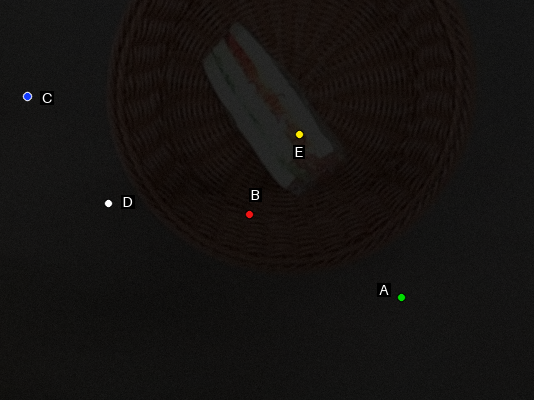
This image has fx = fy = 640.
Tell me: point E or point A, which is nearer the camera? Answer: Point E is the nearer one.
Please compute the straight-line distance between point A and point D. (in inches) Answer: The distance is about 11.6 in.
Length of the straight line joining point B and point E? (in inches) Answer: 5.6 in or so.
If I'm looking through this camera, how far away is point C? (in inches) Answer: 22.5 in from the camera.
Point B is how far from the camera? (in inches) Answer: About 23.0 in from the camera.
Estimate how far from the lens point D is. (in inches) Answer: Estimated at 23.5 in.
